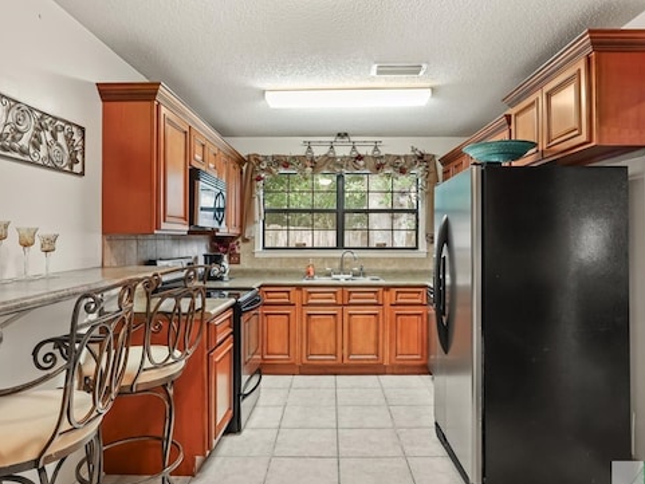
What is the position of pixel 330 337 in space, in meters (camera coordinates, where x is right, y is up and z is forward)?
(0.08, -0.95, 4.28)

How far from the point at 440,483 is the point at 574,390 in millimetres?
873

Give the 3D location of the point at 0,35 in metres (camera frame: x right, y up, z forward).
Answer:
(-1.35, 0.87, 1.76)

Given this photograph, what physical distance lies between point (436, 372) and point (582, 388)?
92cm

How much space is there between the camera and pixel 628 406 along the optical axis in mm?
2138

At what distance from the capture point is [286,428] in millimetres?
3045

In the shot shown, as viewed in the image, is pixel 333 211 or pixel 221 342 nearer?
pixel 221 342

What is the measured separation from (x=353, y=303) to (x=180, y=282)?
1.69 m

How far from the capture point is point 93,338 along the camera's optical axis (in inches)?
79.0

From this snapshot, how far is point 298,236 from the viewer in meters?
5.08

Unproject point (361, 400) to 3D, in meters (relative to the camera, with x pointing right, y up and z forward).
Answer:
(0.33, -1.33, 3.62)

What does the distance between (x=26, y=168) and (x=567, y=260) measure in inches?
103

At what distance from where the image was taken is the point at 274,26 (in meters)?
2.35

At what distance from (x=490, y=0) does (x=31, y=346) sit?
8.85 feet

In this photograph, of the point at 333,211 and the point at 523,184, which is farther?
the point at 333,211

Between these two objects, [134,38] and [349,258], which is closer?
[134,38]

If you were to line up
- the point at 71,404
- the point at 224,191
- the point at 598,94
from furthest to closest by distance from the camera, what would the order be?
the point at 224,191
the point at 598,94
the point at 71,404

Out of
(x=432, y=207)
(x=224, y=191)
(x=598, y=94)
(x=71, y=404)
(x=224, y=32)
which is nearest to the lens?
(x=71, y=404)

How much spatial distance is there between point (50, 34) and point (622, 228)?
3.00m

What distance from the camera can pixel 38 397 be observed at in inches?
52.8

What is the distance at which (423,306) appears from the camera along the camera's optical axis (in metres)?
4.27

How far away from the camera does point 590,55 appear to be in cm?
205

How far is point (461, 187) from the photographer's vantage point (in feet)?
7.53
